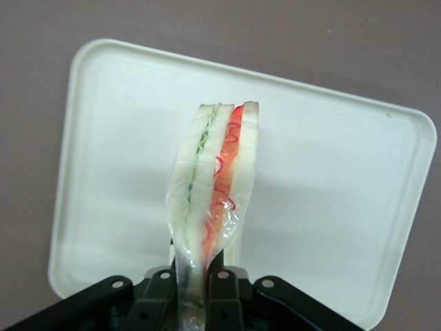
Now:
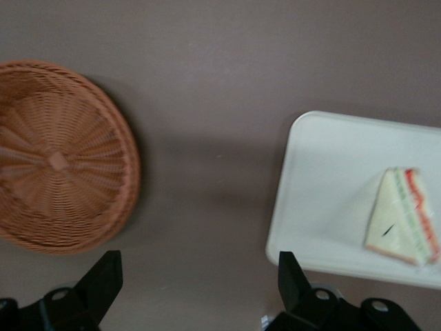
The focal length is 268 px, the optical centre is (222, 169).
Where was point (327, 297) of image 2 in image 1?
on the gripper
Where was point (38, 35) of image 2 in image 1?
out of view
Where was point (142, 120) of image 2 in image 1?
out of view
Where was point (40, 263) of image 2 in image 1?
out of view
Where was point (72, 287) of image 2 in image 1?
on the gripper
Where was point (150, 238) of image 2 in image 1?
out of view
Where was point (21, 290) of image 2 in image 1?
out of view
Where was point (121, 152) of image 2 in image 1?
out of view
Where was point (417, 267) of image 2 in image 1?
hidden
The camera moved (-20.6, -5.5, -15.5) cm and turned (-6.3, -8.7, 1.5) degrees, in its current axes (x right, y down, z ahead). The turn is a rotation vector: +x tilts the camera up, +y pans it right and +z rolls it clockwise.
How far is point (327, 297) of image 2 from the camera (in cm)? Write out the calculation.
Same point in image 1: it moves with the camera, so can't triangulate
Estimated depth ~ 10.1 cm
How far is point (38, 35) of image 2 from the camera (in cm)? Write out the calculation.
Same point in image 1: out of view, so can't triangulate
Estimated depth ~ 39.7 cm
